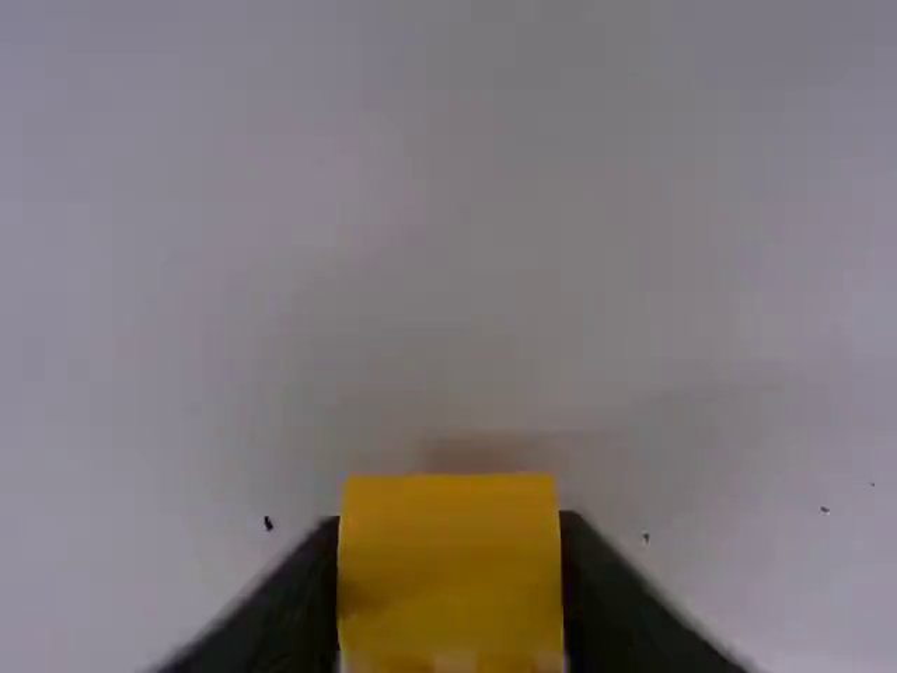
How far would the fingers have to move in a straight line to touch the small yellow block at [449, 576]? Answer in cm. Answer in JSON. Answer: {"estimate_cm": 2.0}
